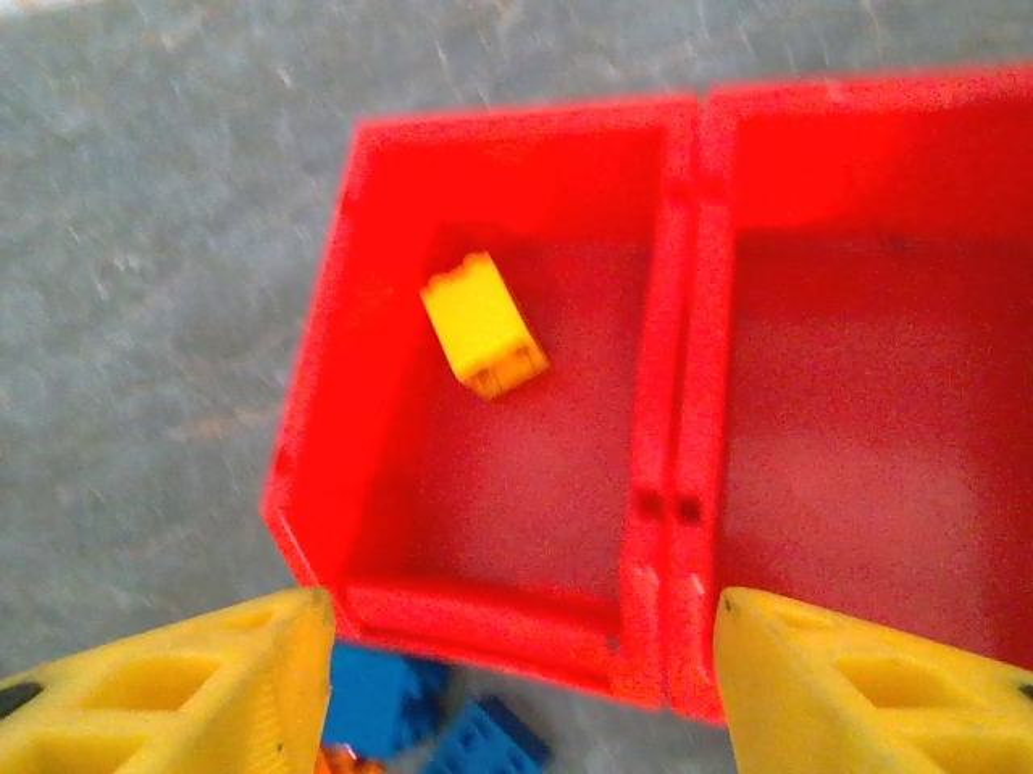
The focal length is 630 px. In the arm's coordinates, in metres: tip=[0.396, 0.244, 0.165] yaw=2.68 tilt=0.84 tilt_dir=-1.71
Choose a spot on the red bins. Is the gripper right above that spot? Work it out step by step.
Red bins: pixel (485, 621)
Where the gripper would land: (623, 609)
Gap right in the picture ≈ -0.048 m
Gap up in the picture ≈ -0.004 m
Picture right, in the arm's axes = (cos(yaw), sin(yaw)) = (cos(2.68), sin(2.68)) = (-0.895, 0.445)
Picture up, in the arm's axes = (-sin(yaw), cos(yaw)) = (-0.445, -0.895)
Move = gap right × picture right + gap up × picture up = -0.048 × (-0.895, 0.445) + (-0.004) × (-0.445, -0.895) = (0.045, -0.018) m
Goal = tip + move = (0.396, 0.244) + (0.045, -0.018) = (0.441, 0.226) m
Length of the move = √(0.045² + (-0.018)²) = 0.048 m
Lined up (within 0.02 m)? 0.048 ≥ 0.02, so no
